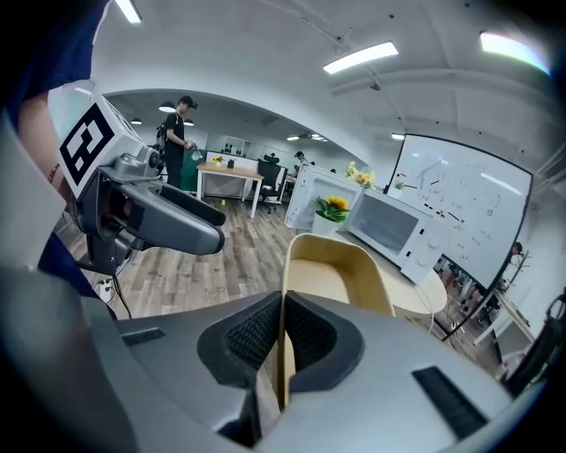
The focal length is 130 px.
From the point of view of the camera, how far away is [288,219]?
0.517 metres

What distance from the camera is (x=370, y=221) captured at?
581 mm

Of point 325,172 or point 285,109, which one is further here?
point 285,109

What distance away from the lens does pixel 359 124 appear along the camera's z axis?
3324 millimetres

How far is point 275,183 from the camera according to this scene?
2.905 meters

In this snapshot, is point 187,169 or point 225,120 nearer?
point 187,169

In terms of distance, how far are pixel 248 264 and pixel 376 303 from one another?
1297 millimetres

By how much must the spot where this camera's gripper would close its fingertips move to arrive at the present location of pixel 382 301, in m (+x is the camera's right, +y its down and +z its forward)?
(0.123, 0.035, 0.017)

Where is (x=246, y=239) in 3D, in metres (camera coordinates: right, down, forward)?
(-0.493, 0.167, 1.710)

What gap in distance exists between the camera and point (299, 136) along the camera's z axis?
4.210 m

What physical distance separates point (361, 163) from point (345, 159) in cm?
65.3

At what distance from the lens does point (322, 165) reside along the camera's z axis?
482.9 cm

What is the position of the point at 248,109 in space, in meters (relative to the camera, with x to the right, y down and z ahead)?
(-1.088, -3.566, 3.217)

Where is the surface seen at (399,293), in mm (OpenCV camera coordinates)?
(367, 212, 320)

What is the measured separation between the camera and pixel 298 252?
0.509 feet

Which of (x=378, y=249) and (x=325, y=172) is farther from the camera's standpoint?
(x=378, y=249)

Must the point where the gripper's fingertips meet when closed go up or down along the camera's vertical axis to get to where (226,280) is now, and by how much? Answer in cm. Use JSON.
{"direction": "down", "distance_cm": 40.8}

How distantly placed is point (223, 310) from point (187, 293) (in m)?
1.115

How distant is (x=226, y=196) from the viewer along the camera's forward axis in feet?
9.337

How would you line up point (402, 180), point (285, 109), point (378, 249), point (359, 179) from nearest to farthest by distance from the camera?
point (378, 249) → point (359, 179) → point (402, 180) → point (285, 109)

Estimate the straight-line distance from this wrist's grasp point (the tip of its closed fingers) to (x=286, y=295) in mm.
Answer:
10

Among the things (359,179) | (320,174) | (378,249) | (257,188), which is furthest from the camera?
(257,188)

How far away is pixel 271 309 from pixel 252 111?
492.4 cm

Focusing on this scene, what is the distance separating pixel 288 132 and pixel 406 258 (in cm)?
507.0

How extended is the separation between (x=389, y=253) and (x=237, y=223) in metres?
1.942

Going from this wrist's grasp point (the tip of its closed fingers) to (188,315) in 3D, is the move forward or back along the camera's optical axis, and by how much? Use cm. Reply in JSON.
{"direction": "back", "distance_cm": 5.2}

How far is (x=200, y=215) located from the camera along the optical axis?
0.568 feet
